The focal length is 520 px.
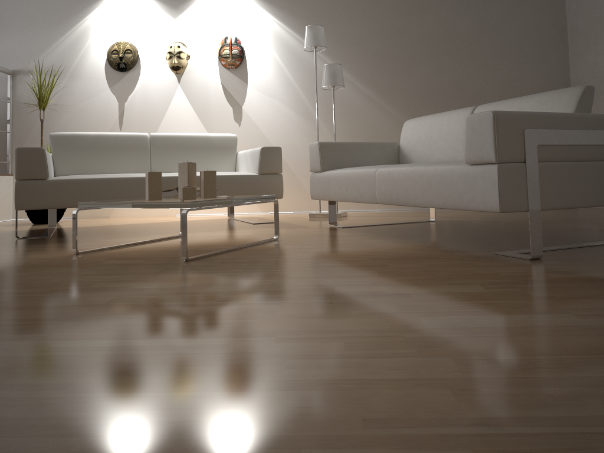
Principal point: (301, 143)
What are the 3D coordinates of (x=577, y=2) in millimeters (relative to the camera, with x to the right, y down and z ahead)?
(2561, -1320, 4808)

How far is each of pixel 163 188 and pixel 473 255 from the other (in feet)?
7.09

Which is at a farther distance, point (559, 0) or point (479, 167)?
point (559, 0)

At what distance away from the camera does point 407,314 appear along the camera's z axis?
49.6 inches

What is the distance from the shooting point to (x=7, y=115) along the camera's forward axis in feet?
16.8

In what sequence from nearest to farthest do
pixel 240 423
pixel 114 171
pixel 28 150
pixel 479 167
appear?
1. pixel 240 423
2. pixel 479 167
3. pixel 28 150
4. pixel 114 171

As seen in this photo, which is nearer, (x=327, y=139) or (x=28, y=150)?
(x=28, y=150)

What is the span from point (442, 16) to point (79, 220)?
3970mm

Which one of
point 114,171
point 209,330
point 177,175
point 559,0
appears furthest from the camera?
point 559,0

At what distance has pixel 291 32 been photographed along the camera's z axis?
16.8ft

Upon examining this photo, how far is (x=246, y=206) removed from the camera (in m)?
5.02

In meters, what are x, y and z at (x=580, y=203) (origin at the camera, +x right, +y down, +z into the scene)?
(1.13, 0.24, 2.10)

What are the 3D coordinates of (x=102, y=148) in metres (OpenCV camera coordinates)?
(-1.53, 0.04, 3.98)

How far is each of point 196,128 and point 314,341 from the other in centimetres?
419

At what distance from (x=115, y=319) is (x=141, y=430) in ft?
2.05

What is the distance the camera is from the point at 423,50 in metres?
5.05

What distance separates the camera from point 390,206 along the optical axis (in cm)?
497

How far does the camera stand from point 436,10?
16.6 feet

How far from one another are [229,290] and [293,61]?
373 centimetres

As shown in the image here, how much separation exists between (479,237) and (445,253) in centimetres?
60

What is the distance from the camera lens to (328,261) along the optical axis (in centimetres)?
209

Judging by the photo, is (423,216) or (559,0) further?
(559,0)

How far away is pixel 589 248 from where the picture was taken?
223 cm
